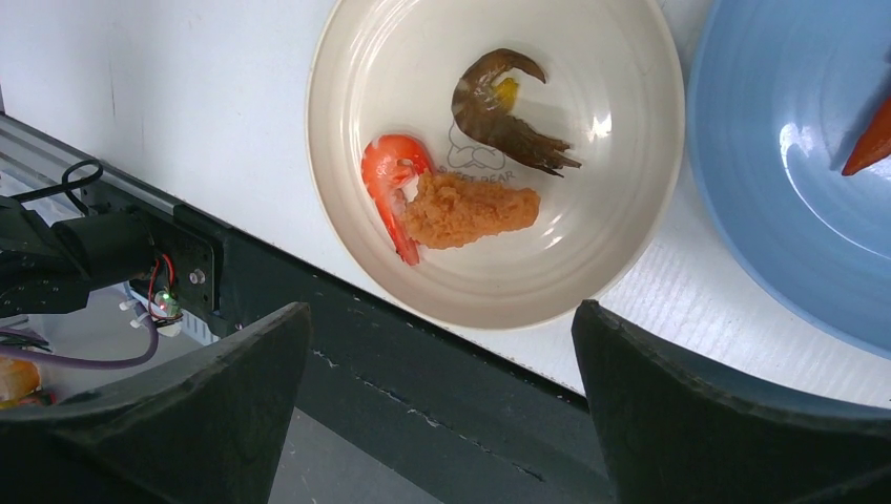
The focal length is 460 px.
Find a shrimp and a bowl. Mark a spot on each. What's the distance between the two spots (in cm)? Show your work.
Shrimp: at (487, 123), depth ≈ 22.9 cm
Bowl: at (400, 46), depth ≈ 24.6 cm
Offset in the image plane ≈ 6.5 cm
Depth offset = 24.6 - 22.9 = 1.7 cm
Distance = √(offset in the image plane² + depth offset²) = √(6.5² + 1.7²) = 6.7 cm
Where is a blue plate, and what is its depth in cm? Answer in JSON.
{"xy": [790, 79], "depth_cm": 17.5}
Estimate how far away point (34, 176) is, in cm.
49.5
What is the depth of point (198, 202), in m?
0.377
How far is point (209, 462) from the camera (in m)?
0.086
